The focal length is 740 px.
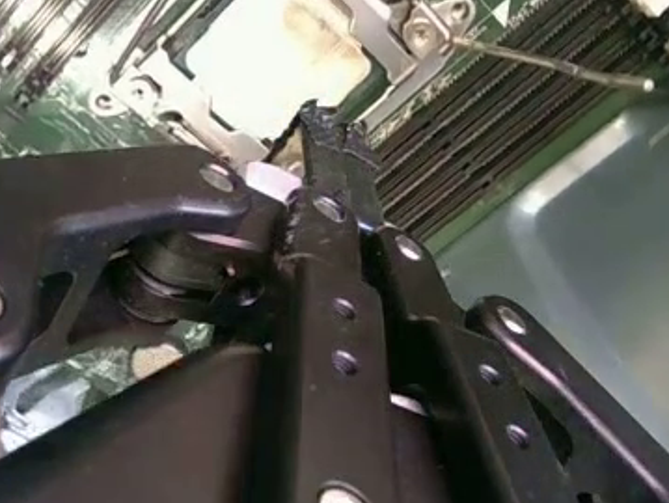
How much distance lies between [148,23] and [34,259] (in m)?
0.15

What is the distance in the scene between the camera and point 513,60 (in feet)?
0.73

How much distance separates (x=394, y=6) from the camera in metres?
0.21

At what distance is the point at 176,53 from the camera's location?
0.683 feet

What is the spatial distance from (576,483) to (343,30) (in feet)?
0.47

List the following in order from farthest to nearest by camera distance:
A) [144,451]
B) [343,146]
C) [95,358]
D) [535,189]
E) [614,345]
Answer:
[95,358]
[535,189]
[614,345]
[343,146]
[144,451]

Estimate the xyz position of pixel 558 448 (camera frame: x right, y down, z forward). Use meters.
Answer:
(0.031, 0.027, 0.109)

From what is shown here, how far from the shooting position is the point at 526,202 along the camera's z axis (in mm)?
250

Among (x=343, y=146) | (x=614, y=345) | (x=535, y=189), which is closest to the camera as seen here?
(x=343, y=146)

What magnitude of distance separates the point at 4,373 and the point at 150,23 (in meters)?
0.16

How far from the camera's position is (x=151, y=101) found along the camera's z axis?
0.21 meters

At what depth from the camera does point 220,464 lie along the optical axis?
0.07 metres

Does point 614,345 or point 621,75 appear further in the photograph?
point 621,75

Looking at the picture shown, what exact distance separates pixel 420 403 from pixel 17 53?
0.17 metres

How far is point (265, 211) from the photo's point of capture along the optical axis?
0.12 m

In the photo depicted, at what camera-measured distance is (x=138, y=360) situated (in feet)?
0.89

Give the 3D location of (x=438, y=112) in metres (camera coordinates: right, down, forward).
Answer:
(0.032, -0.043, 0.231)

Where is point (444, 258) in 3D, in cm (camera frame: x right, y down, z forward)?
(3.7, 0.2, 26.1)

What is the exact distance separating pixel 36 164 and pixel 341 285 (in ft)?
0.14

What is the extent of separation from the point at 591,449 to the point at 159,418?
0.06 meters

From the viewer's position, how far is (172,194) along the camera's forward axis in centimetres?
10.3

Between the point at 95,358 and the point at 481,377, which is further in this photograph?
the point at 95,358

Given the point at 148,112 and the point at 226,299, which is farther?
the point at 148,112
